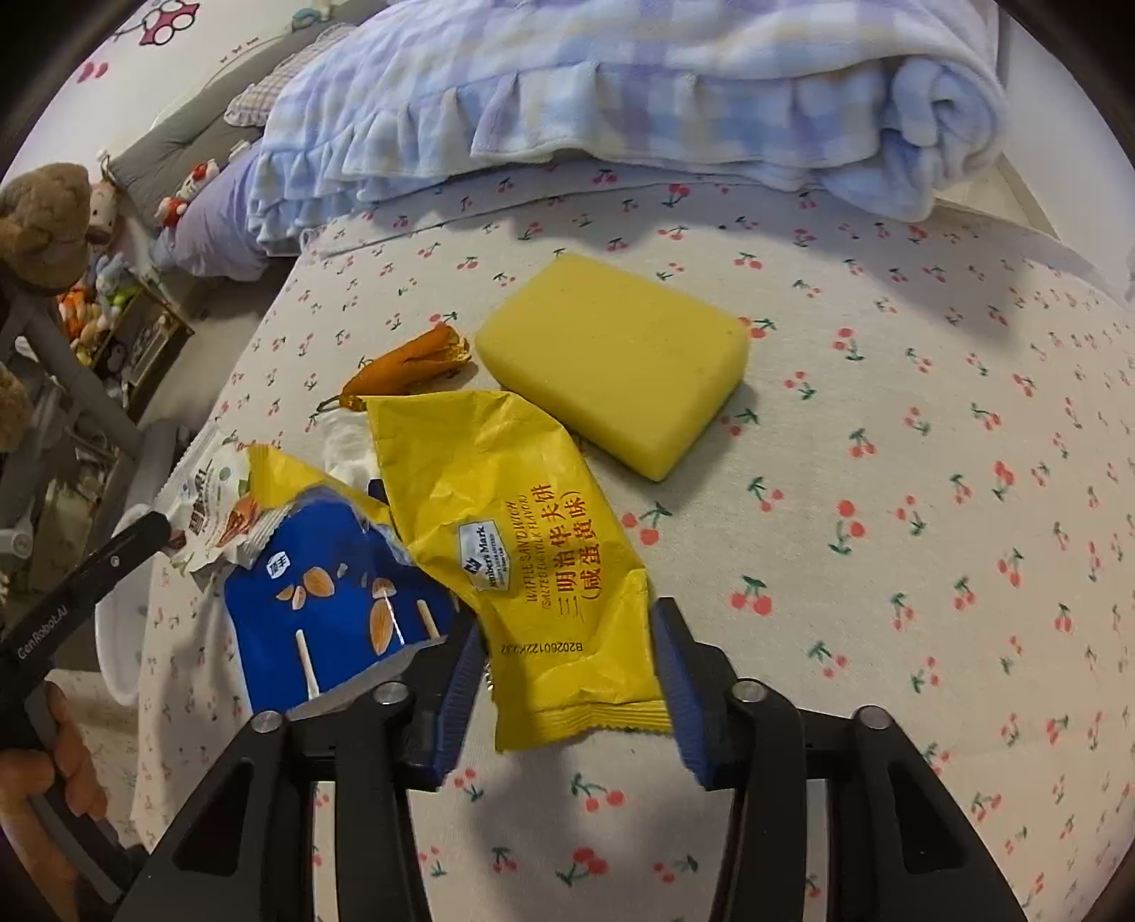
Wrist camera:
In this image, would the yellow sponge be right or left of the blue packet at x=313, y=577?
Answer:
right
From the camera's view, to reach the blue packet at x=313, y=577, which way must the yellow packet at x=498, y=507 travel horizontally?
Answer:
left
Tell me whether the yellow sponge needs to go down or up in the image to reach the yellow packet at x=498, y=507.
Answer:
down
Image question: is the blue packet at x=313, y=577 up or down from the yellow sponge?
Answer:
down
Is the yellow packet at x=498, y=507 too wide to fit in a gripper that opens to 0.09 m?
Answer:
no
